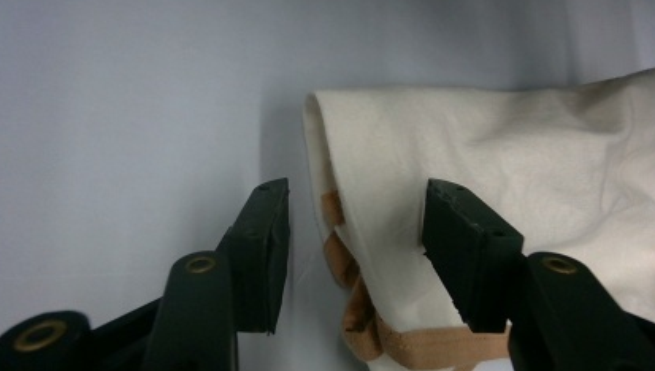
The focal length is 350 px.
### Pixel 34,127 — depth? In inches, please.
approx. 4.0 inches

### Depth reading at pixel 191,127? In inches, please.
approx. 4.6 inches

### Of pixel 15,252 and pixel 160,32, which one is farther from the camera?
pixel 160,32

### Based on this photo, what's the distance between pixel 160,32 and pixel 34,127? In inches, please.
approx. 1.9 inches

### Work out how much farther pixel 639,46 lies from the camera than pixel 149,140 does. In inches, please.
approx. 4.2 inches

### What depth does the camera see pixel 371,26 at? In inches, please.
approx. 5.8 inches

